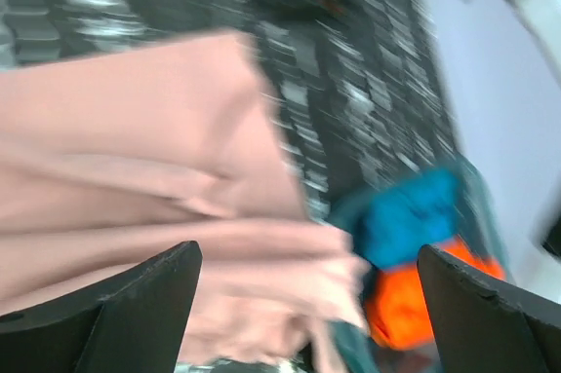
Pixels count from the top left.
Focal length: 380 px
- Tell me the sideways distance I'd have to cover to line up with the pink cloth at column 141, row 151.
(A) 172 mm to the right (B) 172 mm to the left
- B
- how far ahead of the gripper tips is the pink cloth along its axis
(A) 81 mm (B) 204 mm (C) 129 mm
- B
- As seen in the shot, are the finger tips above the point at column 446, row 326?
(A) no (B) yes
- B
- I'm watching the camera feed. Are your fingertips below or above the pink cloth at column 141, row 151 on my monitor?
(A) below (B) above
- A
